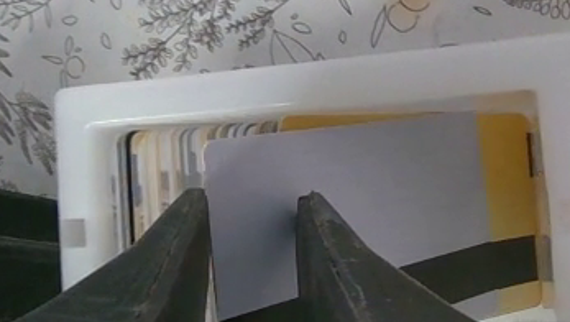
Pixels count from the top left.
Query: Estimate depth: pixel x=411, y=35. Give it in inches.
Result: 8.7 inches
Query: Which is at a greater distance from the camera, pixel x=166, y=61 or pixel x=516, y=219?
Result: pixel x=166, y=61
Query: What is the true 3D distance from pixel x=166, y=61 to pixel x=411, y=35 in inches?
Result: 3.4 inches
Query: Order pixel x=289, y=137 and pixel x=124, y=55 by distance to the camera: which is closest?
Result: pixel x=289, y=137
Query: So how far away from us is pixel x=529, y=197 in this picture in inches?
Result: 6.6 inches
